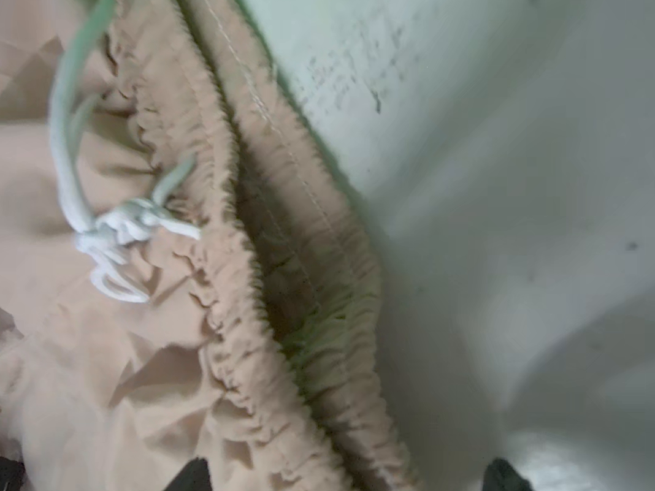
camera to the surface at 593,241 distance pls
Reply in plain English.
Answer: Somewhere near 9.0 centimeters.
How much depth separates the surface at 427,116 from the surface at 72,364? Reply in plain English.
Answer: 13.4 centimeters farther.
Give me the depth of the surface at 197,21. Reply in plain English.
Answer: The camera is 15.4 centimeters from the surface at 197,21.
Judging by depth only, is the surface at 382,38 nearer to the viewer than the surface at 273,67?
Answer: Yes.
